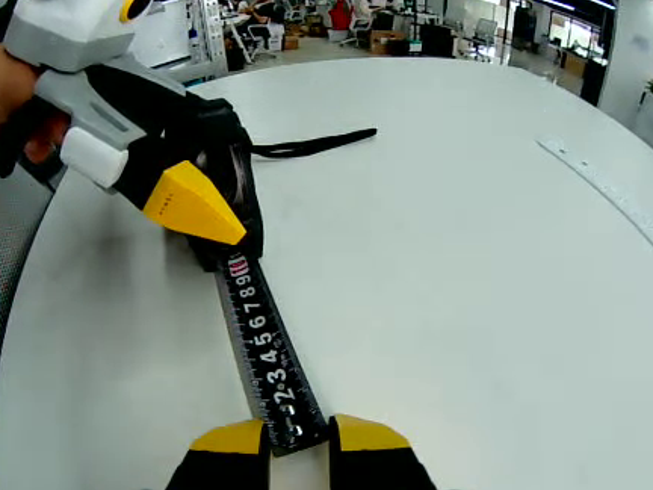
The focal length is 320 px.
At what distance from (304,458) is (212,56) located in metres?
1.075

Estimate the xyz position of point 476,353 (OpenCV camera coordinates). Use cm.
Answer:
(7.6, 5.2, 14.0)

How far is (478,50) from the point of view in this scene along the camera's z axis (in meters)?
4.059

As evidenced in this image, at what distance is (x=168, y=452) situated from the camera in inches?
4.11

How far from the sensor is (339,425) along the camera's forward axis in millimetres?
91

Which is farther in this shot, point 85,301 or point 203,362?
point 85,301

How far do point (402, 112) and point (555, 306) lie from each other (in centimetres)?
28.5

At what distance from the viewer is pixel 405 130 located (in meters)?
0.317

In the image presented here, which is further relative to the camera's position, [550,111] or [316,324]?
[550,111]

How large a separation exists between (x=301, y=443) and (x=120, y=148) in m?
0.144

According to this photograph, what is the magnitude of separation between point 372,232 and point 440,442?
0.130 meters

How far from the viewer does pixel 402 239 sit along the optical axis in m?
0.198

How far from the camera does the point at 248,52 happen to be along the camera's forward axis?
11.197 ft

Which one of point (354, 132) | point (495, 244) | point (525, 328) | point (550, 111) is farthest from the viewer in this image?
point (550, 111)

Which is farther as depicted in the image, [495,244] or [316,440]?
[495,244]

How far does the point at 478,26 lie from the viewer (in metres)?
4.029

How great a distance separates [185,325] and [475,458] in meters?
0.156

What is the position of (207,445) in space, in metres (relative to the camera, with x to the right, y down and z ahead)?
(-0.033, 0.057, 0.074)

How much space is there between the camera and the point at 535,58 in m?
3.941

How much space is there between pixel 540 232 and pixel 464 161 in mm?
103

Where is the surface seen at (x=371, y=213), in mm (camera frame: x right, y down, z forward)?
(30, -21, 216)

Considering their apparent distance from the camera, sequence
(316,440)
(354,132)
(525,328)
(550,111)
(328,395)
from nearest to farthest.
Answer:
(316,440), (328,395), (525,328), (354,132), (550,111)

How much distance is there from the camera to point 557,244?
0.643ft
